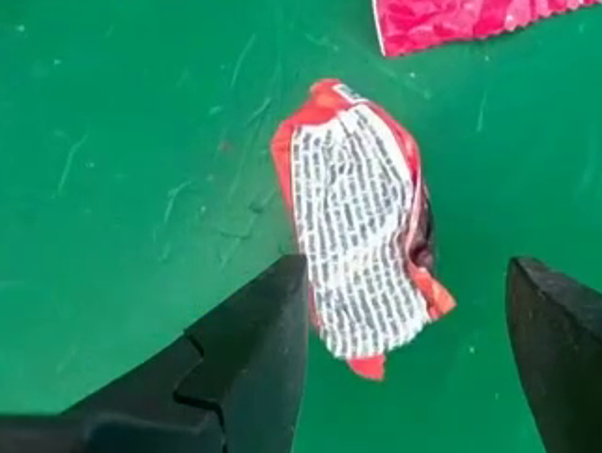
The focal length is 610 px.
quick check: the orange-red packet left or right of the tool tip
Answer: That's left.
